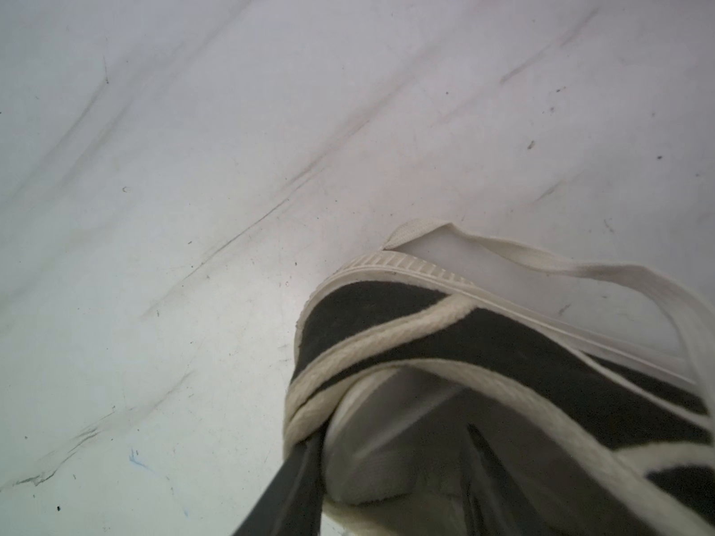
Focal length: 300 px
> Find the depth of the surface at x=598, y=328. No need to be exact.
Roughly 0.12 metres.
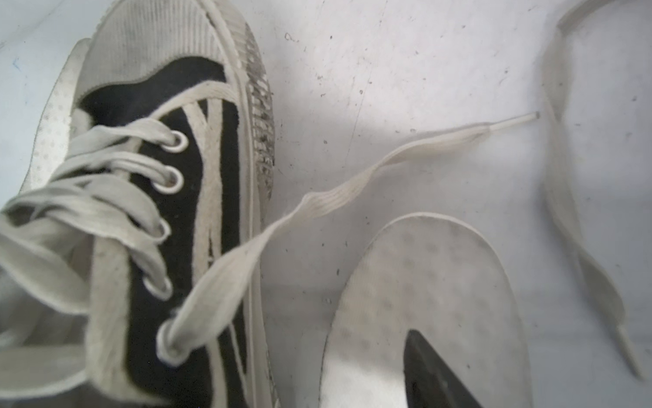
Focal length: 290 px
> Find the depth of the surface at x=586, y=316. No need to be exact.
Roughly 0.11 metres.
